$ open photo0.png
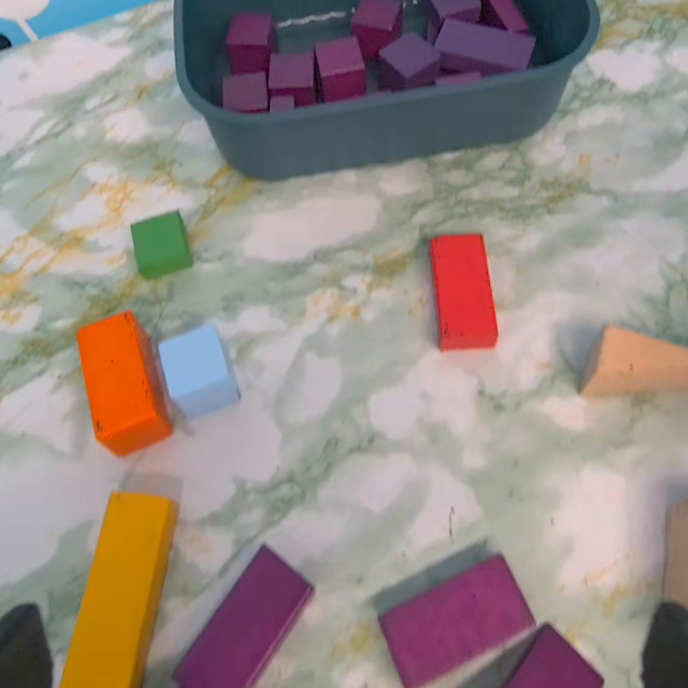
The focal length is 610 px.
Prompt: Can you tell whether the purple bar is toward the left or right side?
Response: Right.

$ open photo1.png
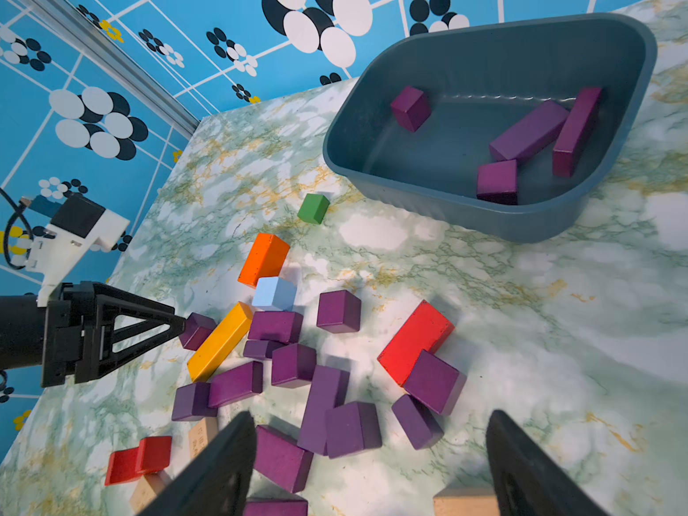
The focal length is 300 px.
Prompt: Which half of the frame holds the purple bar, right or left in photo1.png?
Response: Right.

